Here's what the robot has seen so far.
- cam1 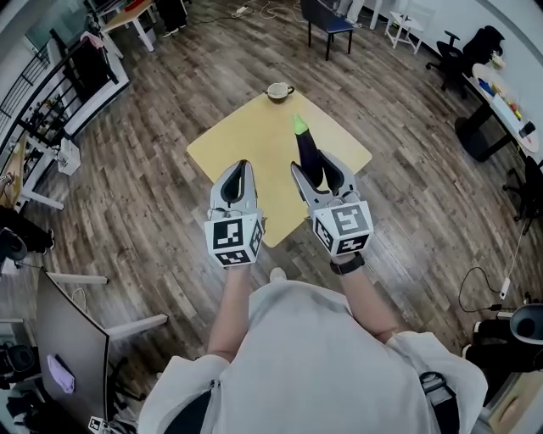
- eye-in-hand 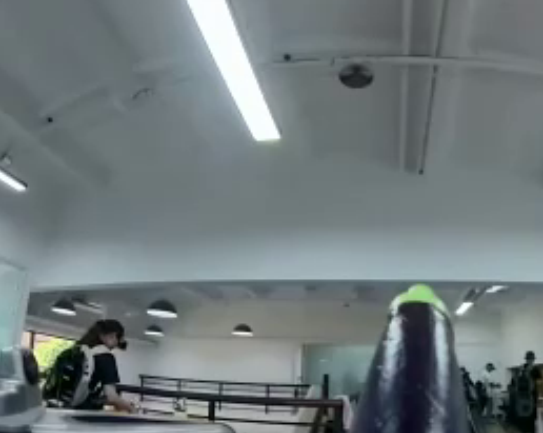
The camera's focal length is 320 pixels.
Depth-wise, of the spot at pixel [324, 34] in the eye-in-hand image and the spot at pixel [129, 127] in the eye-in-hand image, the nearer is the spot at pixel [324, 34] in the eye-in-hand image.
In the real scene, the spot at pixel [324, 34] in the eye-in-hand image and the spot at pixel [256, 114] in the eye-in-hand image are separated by 0.9 m, point to point.
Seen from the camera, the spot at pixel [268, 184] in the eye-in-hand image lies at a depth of 4.0 m.
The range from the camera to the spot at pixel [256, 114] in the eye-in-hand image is 2.5 m.
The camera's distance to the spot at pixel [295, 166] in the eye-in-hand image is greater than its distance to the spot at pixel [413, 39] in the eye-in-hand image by 1.7 m.
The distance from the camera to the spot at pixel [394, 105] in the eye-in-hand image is 3.0 m.
